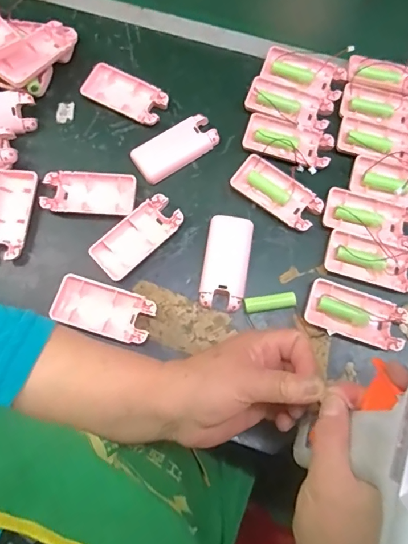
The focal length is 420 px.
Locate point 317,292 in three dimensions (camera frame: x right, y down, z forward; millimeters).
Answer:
(112, 19, 414)

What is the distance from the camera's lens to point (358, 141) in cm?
45.1

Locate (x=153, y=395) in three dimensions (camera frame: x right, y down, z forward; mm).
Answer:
(-35, 85, 303)

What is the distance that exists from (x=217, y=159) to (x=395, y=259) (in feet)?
0.696

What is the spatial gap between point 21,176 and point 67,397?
25.4 cm

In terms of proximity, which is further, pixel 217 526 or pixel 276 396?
pixel 217 526

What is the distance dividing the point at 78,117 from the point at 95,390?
0.313m

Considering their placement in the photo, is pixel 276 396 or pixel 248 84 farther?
pixel 248 84

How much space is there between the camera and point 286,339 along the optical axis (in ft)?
1.070

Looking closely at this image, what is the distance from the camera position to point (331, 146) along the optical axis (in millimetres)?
449

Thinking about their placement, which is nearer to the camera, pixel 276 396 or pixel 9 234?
pixel 276 396

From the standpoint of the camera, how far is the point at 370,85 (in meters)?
0.458

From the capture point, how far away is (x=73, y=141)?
0.465 meters

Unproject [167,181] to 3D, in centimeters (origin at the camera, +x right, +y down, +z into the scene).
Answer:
(-4.0, -9.9, 45.2)

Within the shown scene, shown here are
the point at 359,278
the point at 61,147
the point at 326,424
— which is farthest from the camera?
the point at 61,147

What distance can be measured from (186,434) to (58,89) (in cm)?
40.1

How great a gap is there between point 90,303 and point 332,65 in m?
0.375

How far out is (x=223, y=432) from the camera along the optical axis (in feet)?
1.054

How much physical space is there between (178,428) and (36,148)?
339 millimetres

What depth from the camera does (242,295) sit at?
0.414m

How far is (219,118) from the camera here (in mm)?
463

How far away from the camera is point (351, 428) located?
0.898 feet

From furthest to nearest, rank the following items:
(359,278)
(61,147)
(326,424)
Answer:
(61,147), (359,278), (326,424)
